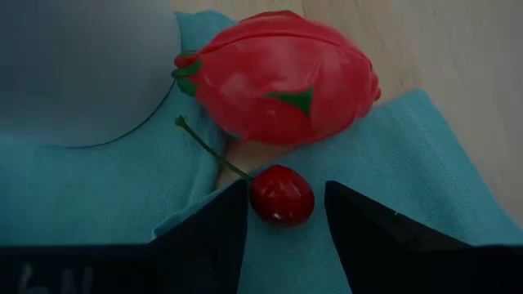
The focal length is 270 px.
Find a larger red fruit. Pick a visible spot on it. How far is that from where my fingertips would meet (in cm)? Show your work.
Where the fingertips would meet: at (288, 196), depth: about 11.0 cm
Larger red fruit: at (282, 77), depth: about 8.0 cm
Forward = object depth - fingertip depth = 8.0 - 11.0 = -3.0 cm
Right of the fingertips: about -0.4 cm
Down from the fingertips: about -4.1 cm
Total distance = sqrt(forward^2 + right^2 + down^2) = sqrt((-3.0)^2 + (-0.4)^2 + (-4.1)^2) = 5.1 cm
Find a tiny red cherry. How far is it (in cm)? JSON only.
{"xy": [282, 194], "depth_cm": 9.4}
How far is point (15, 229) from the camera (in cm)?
11.2
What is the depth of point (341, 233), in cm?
8.9
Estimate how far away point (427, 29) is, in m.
0.132
